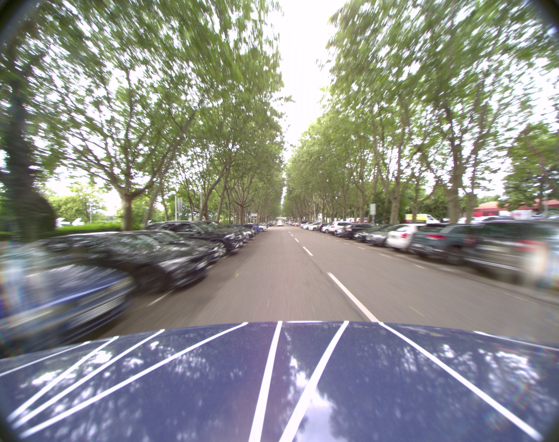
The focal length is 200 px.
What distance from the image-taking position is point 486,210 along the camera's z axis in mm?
40744

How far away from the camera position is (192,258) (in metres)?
5.18

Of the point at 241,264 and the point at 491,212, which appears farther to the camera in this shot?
the point at 491,212

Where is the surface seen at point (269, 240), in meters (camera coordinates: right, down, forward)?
(-0.96, 1.54, 17.51)

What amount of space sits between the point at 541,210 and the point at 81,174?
61.4m

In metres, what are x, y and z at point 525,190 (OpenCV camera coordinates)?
(36.11, -4.89, 28.89)

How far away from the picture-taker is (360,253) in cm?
1036

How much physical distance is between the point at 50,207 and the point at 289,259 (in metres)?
17.7

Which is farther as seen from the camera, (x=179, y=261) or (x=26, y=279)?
(x=179, y=261)

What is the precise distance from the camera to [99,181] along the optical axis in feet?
71.4

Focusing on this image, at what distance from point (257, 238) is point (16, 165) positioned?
51.7ft

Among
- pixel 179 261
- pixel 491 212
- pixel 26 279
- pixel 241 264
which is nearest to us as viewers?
pixel 26 279

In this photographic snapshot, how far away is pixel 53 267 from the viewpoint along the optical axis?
3.44 metres

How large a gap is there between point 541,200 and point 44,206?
57603 mm

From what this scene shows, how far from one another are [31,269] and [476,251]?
1000 centimetres

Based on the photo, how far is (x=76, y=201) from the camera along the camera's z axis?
59.3 metres

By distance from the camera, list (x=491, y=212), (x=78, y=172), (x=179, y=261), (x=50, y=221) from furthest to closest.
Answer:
(x=491, y=212), (x=78, y=172), (x=50, y=221), (x=179, y=261)

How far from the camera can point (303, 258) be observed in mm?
8688

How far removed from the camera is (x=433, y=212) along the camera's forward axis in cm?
4757

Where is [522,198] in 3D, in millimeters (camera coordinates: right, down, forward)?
(35658, -3591, 28957)

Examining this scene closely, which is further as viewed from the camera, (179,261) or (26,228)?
(26,228)

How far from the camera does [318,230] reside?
2942cm

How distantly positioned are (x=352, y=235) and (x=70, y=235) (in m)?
22.0
